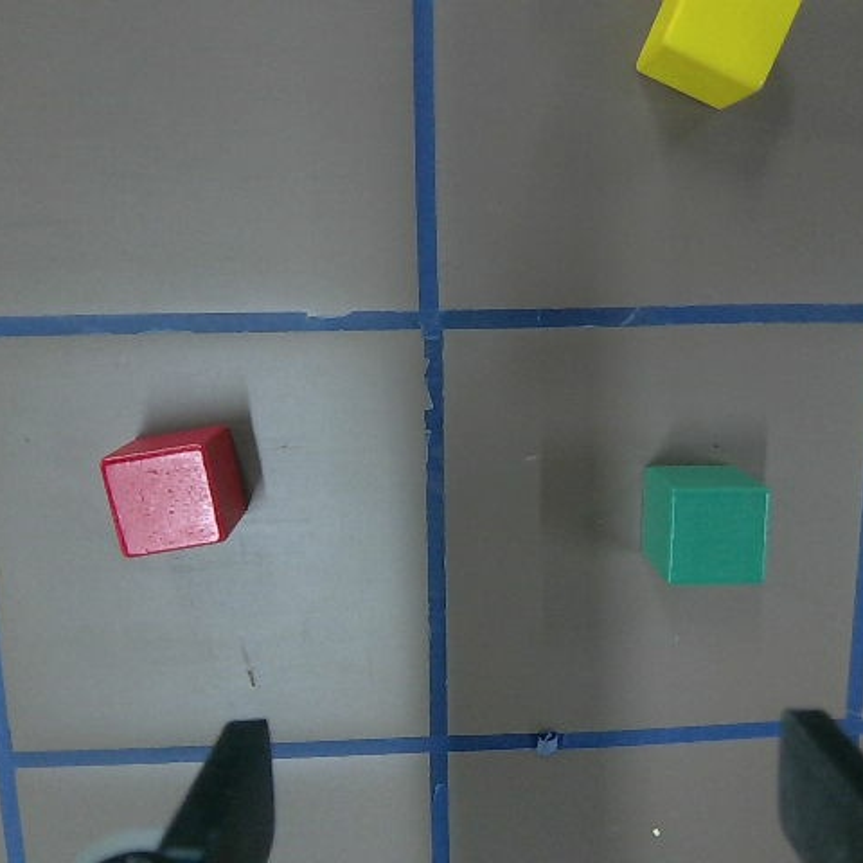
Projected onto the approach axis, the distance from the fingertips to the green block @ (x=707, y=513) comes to 0.244 m.
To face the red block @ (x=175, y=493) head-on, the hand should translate 0.143 m left and 0.005 m up.
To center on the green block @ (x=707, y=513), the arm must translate right.
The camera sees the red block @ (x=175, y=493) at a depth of 0.385 m.
